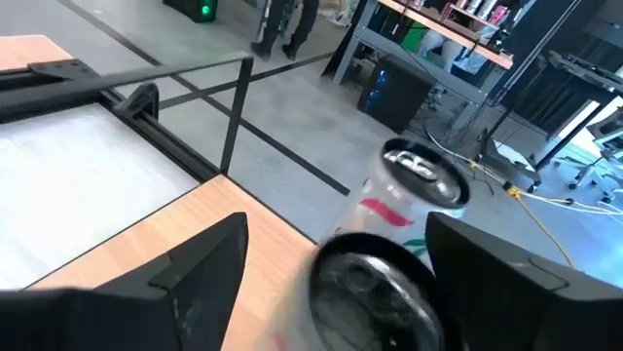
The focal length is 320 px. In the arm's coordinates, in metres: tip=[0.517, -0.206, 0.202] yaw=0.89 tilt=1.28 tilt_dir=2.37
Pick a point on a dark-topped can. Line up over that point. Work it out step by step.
Dark-topped can: pixel (375, 283)
Going straight down, the gripper lands at: (322, 260)
Error right in the picture ≈ 0.019 m
Error up in the picture ≈ -0.008 m
Picture right, in the arm's axes = (cos(yaw), sin(yaw)) = (cos(0.89), sin(0.89)) = (0.629, 0.777)
Picture up, in the arm's axes = (-sin(yaw), cos(yaw)) = (-0.777, 0.629)
Move = error right × picture right + error up × picture up = 0.019 × (0.629, 0.777) + (-0.008) × (-0.777, 0.629) = (0.018, 0.010) m
Goal = tip + move = (0.517, -0.206) + (0.018, 0.010) = (0.535, -0.196) m
Length of the move = √(0.018² + 0.010²) = 0.021 m
Lined up already (within 0.02 m)? 0.021 ≥ 0.02, so no
